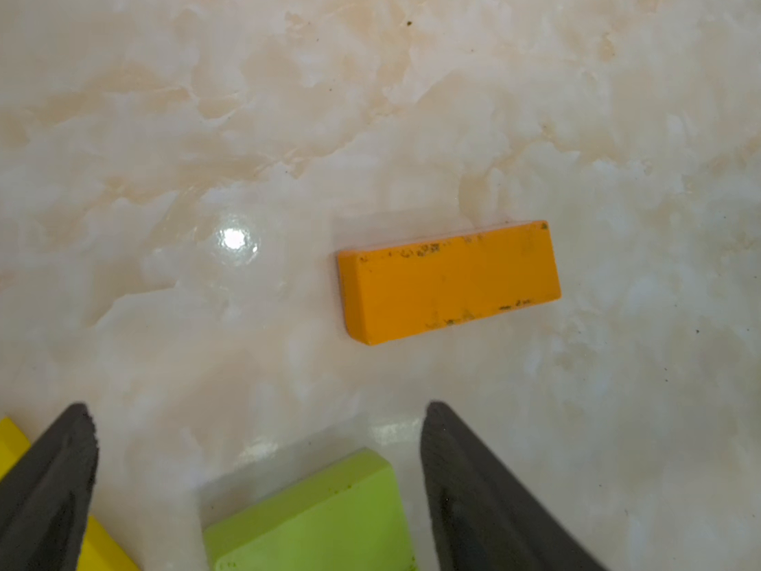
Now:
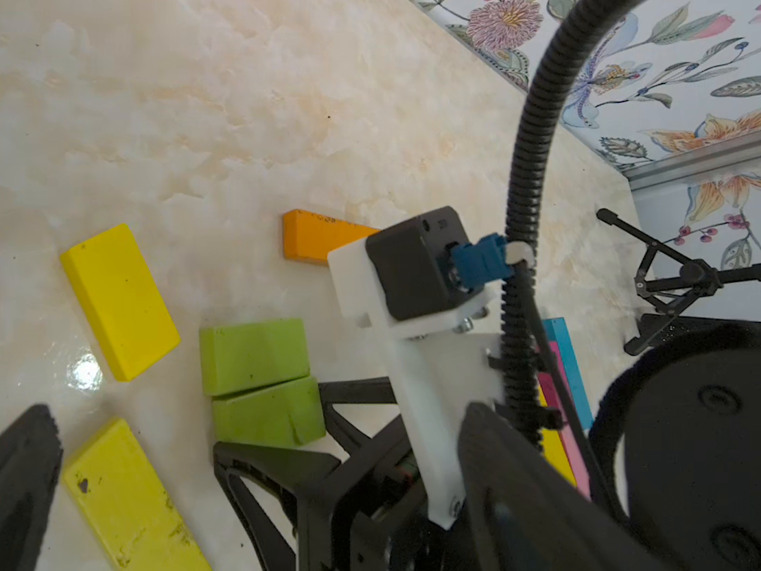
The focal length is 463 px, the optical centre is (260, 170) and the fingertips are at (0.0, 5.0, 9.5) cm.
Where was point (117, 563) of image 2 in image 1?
out of view
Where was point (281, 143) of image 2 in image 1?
[317, 116]
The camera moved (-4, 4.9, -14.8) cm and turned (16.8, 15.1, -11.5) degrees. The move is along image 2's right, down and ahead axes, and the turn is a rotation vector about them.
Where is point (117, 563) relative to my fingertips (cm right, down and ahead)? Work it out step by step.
Match in image 1: out of view, so can't triangulate
Depth by eye ≈ 17.7 cm
Right of the camera ≈ -5.5 cm
Down from the camera ≈ 14.1 cm
Offset = (right, down, depth) − fingertips = (-5.5, 14.1, 17.7) − (0.0, 5.0, 9.5) = (-5.5, 9.1, 8.2) cm
Between the fingers? no
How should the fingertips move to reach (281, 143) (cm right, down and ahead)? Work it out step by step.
Match in image 1: (317, 116)
Lens distortion: small
With the camera's turn undone = (317, 116) rotated by (-16.8, -15.1, 11.5) degrees = (190, 253)
Disparity in y = 253 − 143 = 110 px
Pixels from centre = 253 − 170 = 83 px
Depth = (focal length × move down − pixels from centre × move ahead) ÷ disparity = (463 × 4.9 − 83 × (-14.8)) ÷ 110 = (2268.7 − (-1228.4)) ÷ 110 = 3497.1 ÷ 110 = 31.8 cm
Right of the camera ≈ 1.4 cm
Down from the camera ≈ -1.7 cm
Offset = (right, down, depth) − fingertips = (1.4, -1.7, 31.8) − (0.0, 5.0, 9.5) = (1.4, -6.7, 22.3) cm
Between the fingers? no
